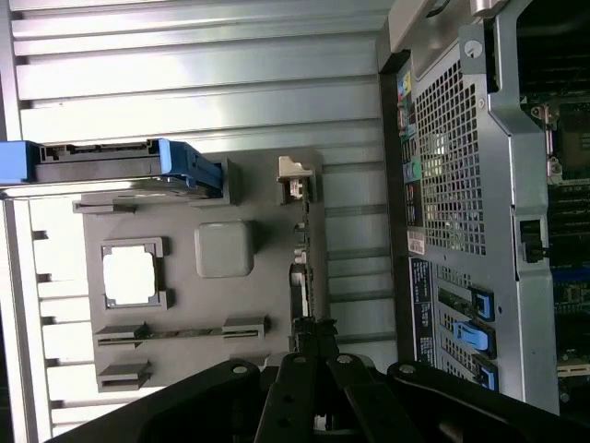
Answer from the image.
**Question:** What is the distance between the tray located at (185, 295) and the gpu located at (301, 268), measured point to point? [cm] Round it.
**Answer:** 13

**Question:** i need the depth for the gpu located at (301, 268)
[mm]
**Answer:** 264

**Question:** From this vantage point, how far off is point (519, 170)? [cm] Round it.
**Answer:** 17

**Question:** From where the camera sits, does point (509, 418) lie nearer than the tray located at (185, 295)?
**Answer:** yep

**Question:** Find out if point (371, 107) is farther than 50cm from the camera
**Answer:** nope

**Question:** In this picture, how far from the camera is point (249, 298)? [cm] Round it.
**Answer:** 33

